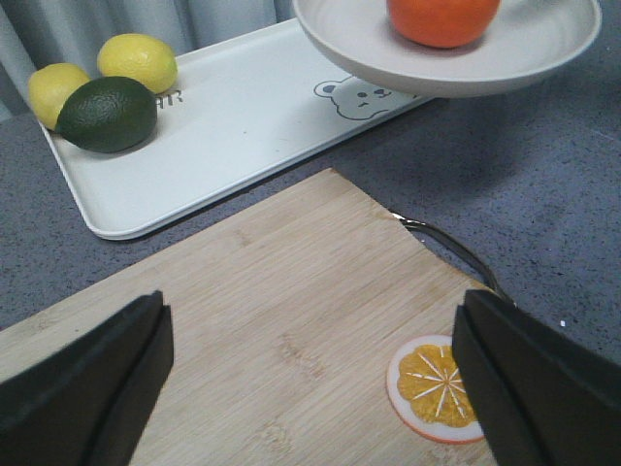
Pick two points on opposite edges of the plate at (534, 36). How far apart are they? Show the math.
Actual size ≈ 15.5 cm
Opposite edges: (318, 48), (585, 48)
Size in pixels = 585 - 318 = 267 px
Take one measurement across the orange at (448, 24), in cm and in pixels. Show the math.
Actual size ≈ 6.2 cm
Opposite edges: (393, 24), (489, 24)
Size in pixels = 489 - 393 = 96 px
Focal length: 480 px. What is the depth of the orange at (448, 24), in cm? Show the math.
Distance = focal length · actual size / size in pixels = 480 · 6.2 / 96 = 31.0 cm
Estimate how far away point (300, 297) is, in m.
0.294
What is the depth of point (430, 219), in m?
0.355
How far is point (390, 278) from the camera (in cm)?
29.9
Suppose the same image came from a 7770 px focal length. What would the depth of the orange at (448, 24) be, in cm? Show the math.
Distance = focal length · actual size / size in pixels = 7770 · 6.2 / 96 = 501.8 cm
